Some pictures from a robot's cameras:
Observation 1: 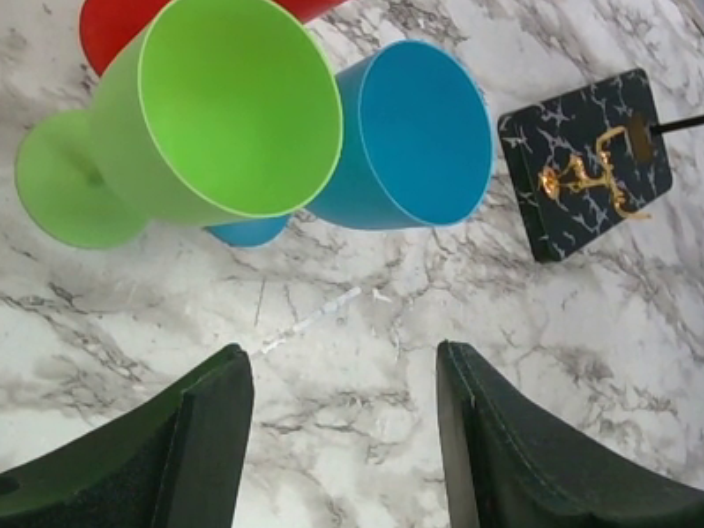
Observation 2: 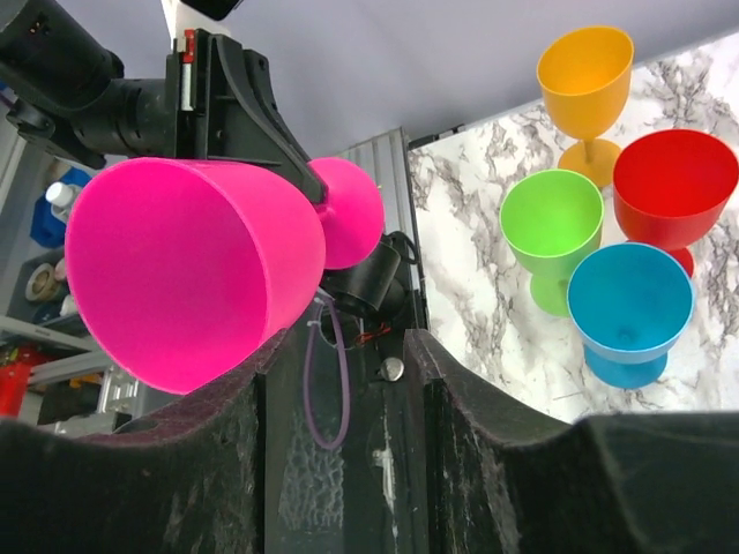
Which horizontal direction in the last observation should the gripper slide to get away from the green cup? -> left
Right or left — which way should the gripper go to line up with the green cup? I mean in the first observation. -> left
